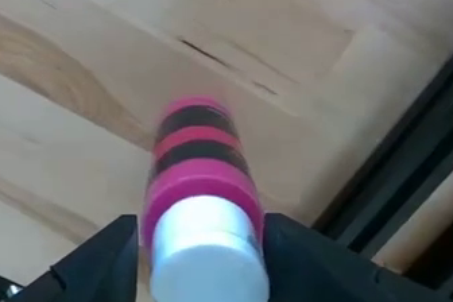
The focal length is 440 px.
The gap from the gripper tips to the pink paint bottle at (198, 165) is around 1.8 cm.
